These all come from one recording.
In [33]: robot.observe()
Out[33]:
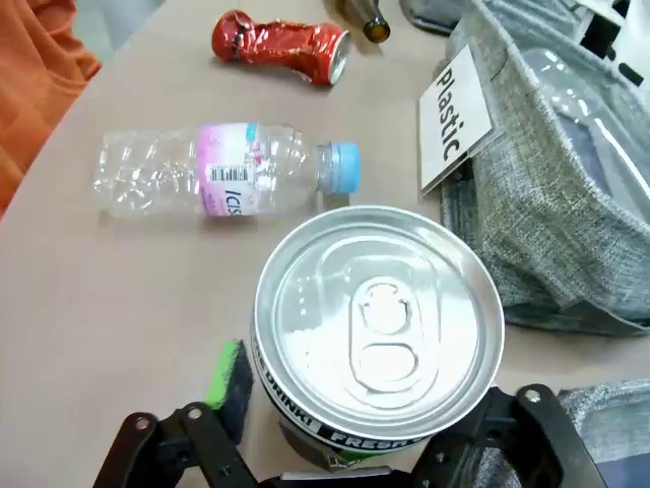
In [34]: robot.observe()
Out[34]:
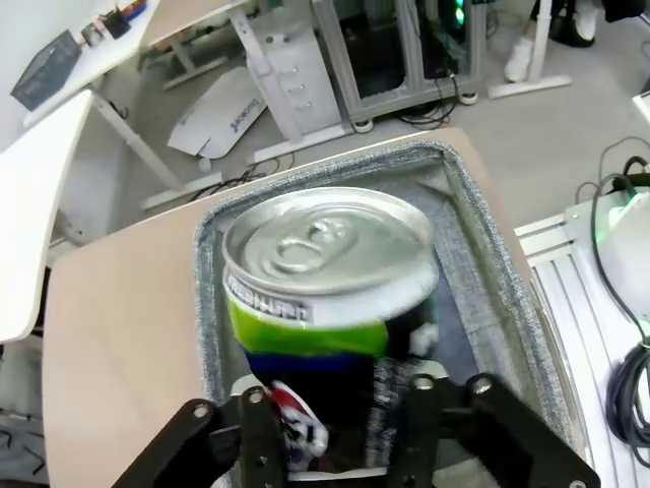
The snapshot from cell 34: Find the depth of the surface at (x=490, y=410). The surface at (x=490, y=410) sits about 9.1 centimeters away.
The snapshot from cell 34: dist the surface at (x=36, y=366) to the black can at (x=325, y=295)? It comes to 197.1 centimeters.
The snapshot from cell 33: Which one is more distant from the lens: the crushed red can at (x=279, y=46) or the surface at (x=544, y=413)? The crushed red can at (x=279, y=46), I'd say.
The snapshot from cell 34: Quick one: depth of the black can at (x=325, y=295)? Looks like 10.6 centimeters.
